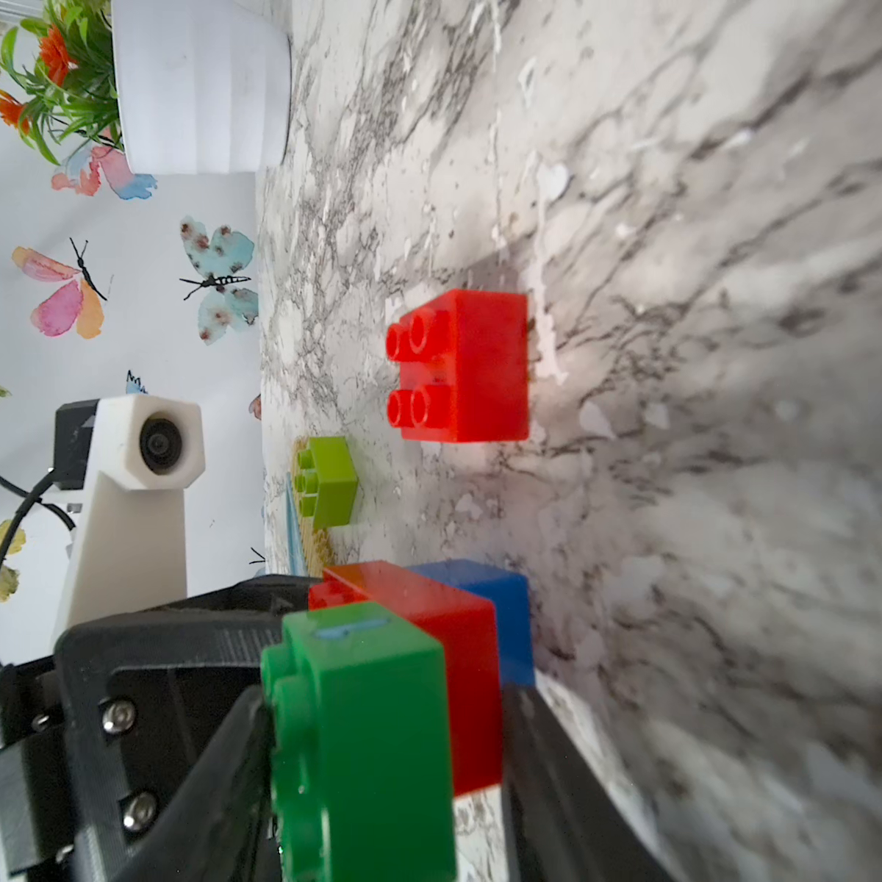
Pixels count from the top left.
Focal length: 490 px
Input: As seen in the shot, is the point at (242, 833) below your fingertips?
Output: Yes.
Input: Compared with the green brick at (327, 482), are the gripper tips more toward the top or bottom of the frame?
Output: The gripper tips are closer to the bottom edge than the green brick at (327, 482).
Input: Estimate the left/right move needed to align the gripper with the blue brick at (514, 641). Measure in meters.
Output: Best guess: 0.030 m right.
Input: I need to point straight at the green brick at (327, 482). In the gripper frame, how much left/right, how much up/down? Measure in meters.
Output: You'd move 0.025 m left and 0.035 m down.
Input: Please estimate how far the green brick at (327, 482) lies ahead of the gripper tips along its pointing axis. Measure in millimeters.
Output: 139 mm or so.
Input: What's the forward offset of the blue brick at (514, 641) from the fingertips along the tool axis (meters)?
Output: Around 0.019 m to go.
